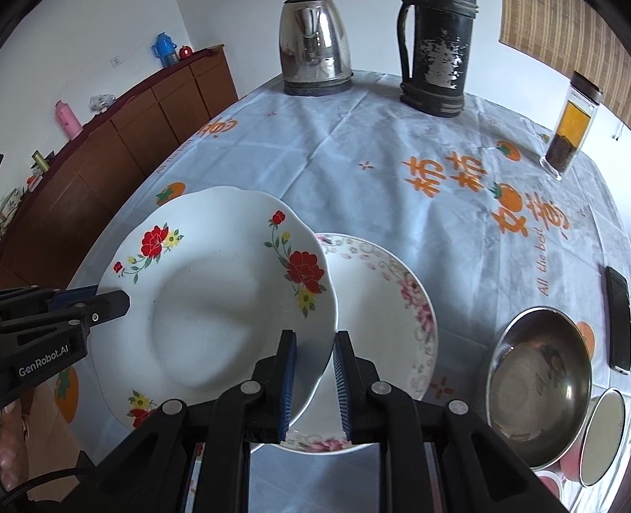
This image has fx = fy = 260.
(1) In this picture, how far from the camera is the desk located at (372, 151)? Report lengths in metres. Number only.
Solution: 0.345
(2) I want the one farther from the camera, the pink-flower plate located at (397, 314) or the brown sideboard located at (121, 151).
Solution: brown sideboard
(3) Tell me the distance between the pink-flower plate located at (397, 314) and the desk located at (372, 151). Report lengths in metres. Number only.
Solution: 0.253
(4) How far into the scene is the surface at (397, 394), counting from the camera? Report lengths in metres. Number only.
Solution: 0.070
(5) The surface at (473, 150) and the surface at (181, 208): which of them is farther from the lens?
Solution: surface at (473, 150)
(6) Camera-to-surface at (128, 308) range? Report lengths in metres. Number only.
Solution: 0.153
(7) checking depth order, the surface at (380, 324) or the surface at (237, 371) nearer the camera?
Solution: surface at (237, 371)
